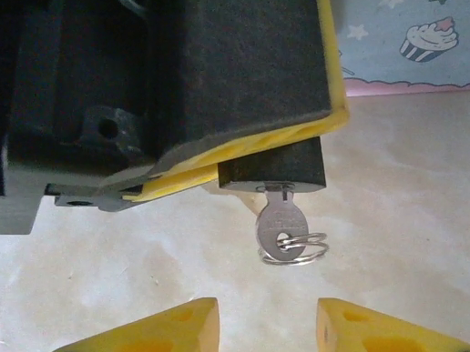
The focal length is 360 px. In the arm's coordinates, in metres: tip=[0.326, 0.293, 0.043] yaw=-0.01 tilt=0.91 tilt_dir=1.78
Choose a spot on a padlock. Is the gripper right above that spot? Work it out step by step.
Padlock: at (270, 173)
Where the gripper would land: (293, 322)
Gap right in the picture ≈ 0.004 m
Gap up in the picture ≈ 0.038 m
Picture right, in the arm's axes = (cos(yaw), sin(yaw)) = (cos(-0.01), sin(-0.01)) = (1.000, -0.010)
Picture up, in the arm's axes = (-sin(yaw), cos(yaw)) = (0.010, 1.000)
Move = gap right × picture right + gap up × picture up = 0.004 × (1.000, -0.010) + 0.038 × (0.010, 1.000) = (0.004, 0.038) m
Target = tip + move = (0.326, 0.293) + (0.004, 0.038) = (0.330, 0.331) m
Distance to move = √(0.004² + 0.038²) = 0.038 m
Lined up (within 0.02 m)? 0.038 ≥ 0.02, so no
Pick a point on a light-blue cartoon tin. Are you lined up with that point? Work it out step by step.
Light-blue cartoon tin: at (430, 32)
Where the gripper would land: (293, 322)
Gap right in the picture ≈ 0.053 m
Gap up in the picture ≈ 0.079 m
Picture right, in the arm's axes = (cos(yaw), sin(yaw)) = (cos(-0.01), sin(-0.01)) = (1.000, -0.010)
Picture up, in the arm's axes = (-sin(yaw), cos(yaw)) = (0.010, 1.000)
Move = gap right × picture right + gap up × picture up = 0.053 × (1.000, -0.010) + 0.079 × (0.010, 1.000) = (0.054, 0.078) m
Target = tip + move = (0.326, 0.293) + (0.054, 0.078) = (0.380, 0.371) m
Distance to move = √(0.054² + 0.078²) = 0.095 m
Lined up (within 0.02 m)? 0.095 ≥ 0.02, so no
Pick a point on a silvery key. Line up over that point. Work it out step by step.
Silvery key: at (278, 221)
Where the gripper would land: (293, 322)
Gap right in the picture ≈ 0.002 m
Gap up in the picture ≈ 0.028 m
Picture right, in the arm's axes = (cos(yaw), sin(yaw)) = (cos(-0.01), sin(-0.01)) = (1.000, -0.010)
Picture up, in the arm's axes = (-sin(yaw), cos(yaw)) = (0.010, 1.000)
Move = gap right × picture right + gap up × picture up = 0.002 × (1.000, -0.010) + 0.028 × (0.010, 1.000) = (0.002, 0.028) m
Target = tip + move = (0.326, 0.293) + (0.002, 0.028) = (0.328, 0.321) m
Distance to move = √(0.002² + 0.028²) = 0.028 m
Lined up already (within 0.02 m)? 0.028 ≥ 0.02, so no
